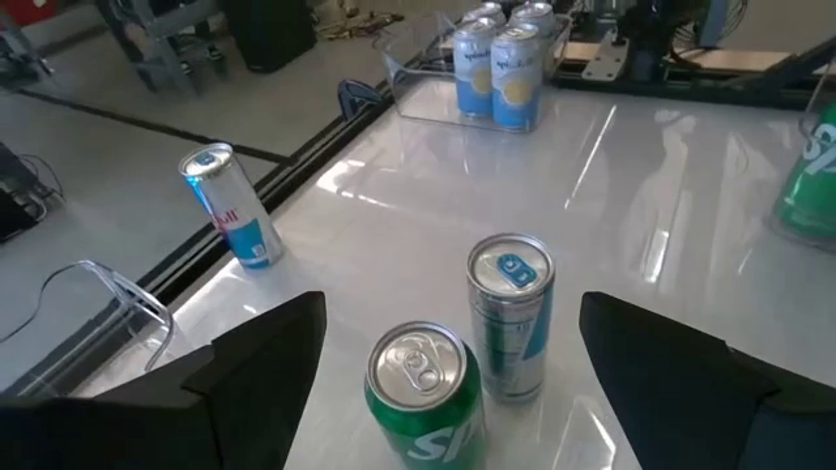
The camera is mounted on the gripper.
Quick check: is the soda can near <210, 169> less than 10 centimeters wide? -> yes
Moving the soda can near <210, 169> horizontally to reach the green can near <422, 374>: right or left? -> right
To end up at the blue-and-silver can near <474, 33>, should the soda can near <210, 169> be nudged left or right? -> right
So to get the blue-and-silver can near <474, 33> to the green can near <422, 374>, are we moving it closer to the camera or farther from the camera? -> closer
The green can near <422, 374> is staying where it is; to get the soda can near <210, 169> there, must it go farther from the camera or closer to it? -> closer
